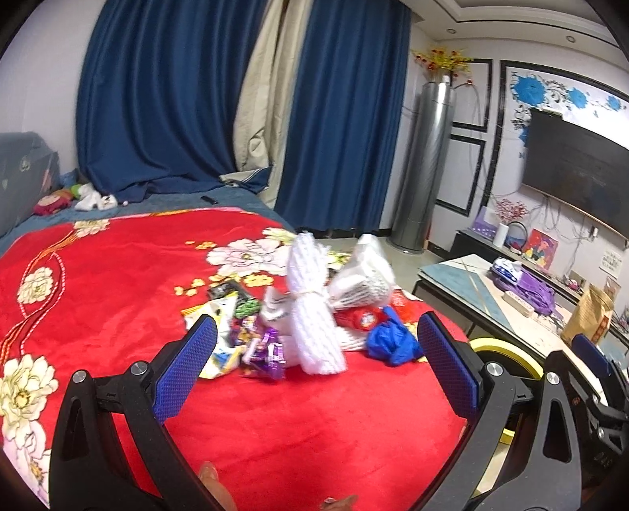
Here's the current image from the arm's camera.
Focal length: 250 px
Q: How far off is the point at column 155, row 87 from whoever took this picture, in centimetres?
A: Around 104.1 cm
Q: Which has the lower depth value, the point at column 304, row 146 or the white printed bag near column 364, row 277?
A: The white printed bag near column 364, row 277
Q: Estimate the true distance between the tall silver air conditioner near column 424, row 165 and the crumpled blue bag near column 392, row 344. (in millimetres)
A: Around 2325 mm
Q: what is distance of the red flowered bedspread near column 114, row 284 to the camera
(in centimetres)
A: Around 27.7 cm
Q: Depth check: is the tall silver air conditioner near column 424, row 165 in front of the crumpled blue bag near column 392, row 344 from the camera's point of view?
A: No
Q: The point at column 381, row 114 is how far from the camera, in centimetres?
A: Around 195.9 cm
